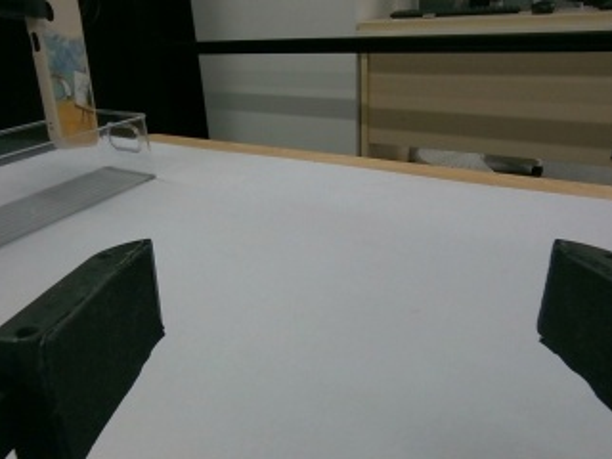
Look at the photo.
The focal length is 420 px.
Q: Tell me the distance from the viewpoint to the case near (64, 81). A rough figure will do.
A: 16 in
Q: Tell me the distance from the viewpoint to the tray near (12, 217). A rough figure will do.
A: 15 in
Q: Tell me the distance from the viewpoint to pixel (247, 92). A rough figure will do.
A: 69 in
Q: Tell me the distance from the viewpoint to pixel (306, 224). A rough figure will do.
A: 14 in
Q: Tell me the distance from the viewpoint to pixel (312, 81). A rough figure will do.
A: 62 in
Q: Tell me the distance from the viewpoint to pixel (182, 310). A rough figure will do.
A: 10 in
